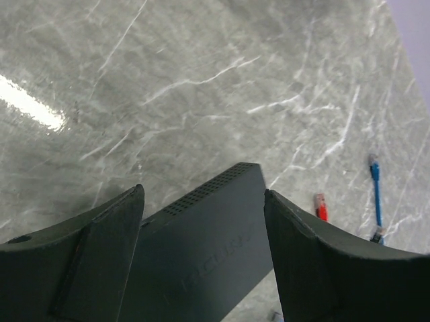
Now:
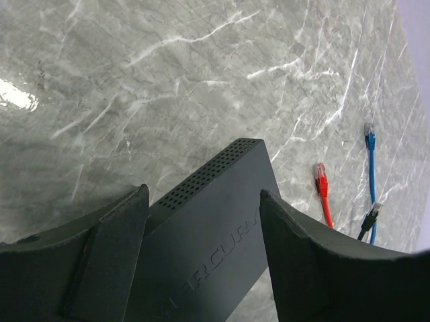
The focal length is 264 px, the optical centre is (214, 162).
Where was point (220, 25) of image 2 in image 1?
[223, 69]
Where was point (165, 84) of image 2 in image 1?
[174, 118]
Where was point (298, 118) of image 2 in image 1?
[297, 148]
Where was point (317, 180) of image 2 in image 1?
[316, 209]
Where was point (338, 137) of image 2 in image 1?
[340, 166]
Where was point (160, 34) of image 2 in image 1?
[171, 78]
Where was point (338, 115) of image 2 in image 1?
[340, 146]
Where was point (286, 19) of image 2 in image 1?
[286, 61]
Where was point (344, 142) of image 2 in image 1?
[346, 172]
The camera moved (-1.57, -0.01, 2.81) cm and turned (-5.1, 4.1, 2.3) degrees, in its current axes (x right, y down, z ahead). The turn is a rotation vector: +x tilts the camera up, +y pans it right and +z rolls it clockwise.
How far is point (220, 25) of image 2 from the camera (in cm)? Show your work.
In image 1: (223, 69)
Lens distortion: small
Corrected for the turn = (223, 69) rotated by (5.1, -4.1, -2.3) degrees = (200, 42)
Disparity in x = 200 - 220 = -20 px
Pixels from centre = 200 - 214 = -14 px
Depth = (focal length × move right - pixels from centre × move ahead) / disparity = (264 × (-1.57) - (-14) × 2.81) / (-20) = (-414.48 - (-39.34)) / (-20) = -375.14 / (-20) = 18.8 cm
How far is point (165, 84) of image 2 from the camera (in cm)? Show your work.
In image 1: (174, 118)
Lens distortion: small
Corrected for the turn = (174, 118) rotated by (5.1, -4.1, -2.3) degrees = (151, 95)
Disparity in x = 151 - 165 = -14 px
Pixels from centre = 151 - 214 = -63 px
Depth = (focal length × move right - pixels from centre × move ahead) / disparity = (264 × (-1.57) - (-63) × 2.81) / (-14) = (-414.48 - (-177.03)) / (-14) = -237.45 / (-14) = 17.0 cm
